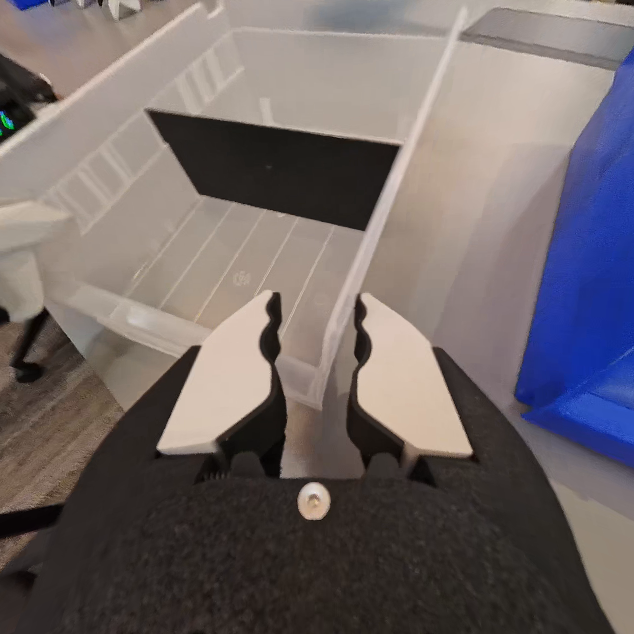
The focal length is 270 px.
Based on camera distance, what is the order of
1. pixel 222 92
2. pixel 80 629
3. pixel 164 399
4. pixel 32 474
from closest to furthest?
pixel 80 629 < pixel 164 399 < pixel 222 92 < pixel 32 474

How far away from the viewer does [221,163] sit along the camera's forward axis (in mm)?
223

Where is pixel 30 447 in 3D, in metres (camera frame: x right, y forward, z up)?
(-0.918, 0.851, -0.417)

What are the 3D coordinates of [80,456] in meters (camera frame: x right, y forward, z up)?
(-0.737, 0.827, -0.433)

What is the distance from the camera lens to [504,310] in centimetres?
18.7

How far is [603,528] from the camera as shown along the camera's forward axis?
0.131m

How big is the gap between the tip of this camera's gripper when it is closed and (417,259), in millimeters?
112

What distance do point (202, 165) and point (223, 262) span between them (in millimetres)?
87

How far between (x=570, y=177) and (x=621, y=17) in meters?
0.366

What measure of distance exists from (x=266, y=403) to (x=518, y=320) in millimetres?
190

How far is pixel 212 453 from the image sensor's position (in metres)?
0.061

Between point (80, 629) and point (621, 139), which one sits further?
point (621, 139)

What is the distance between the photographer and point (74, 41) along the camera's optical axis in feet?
1.893

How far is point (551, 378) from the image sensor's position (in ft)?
0.404

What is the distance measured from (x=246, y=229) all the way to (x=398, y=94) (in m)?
0.191

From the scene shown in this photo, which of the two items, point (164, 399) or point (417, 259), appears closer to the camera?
point (164, 399)

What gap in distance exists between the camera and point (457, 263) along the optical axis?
20.8 cm

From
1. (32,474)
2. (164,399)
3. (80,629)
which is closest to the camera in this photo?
(80,629)

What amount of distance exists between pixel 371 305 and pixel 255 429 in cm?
6.9

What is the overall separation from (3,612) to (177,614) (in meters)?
0.229

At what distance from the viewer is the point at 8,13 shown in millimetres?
720

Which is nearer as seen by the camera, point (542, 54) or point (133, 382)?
point (133, 382)

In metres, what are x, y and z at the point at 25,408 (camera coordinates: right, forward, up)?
(-1.000, 0.912, -0.314)

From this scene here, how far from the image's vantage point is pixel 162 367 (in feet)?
0.634

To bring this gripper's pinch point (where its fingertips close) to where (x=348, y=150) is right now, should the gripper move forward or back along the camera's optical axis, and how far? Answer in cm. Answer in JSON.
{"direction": "forward", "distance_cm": 3.1}

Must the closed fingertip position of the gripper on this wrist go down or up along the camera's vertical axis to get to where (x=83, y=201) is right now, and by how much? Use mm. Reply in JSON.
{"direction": "up", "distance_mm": 69}

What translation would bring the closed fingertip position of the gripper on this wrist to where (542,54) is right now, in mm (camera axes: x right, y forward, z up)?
(280, 187, 315)
